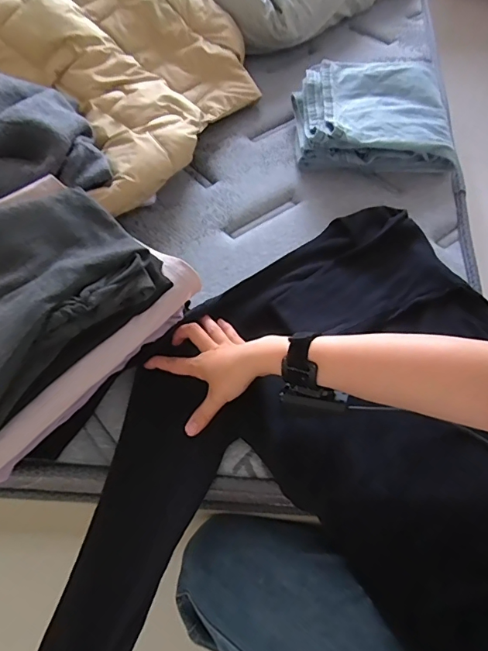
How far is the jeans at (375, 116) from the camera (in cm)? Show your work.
Opposite edges: (294, 116), (447, 116)
Physical size ≈ 26.1 cm
Size in the image = 447 - 294 = 153 px
Focal length ≈ 440 px
Distance from the camera = focal length × physical size / size in the image = 440 × 26.1 / 153 = 75.1 cm
